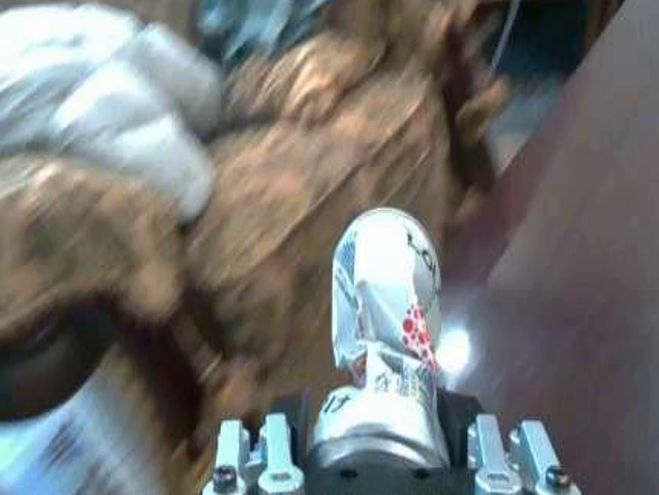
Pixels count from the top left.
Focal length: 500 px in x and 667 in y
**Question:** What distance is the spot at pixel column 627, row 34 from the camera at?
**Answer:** 59.9 cm

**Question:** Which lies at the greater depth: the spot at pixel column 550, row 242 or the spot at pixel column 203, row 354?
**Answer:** the spot at pixel column 203, row 354

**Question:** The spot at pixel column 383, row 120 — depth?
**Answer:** 89.5 cm

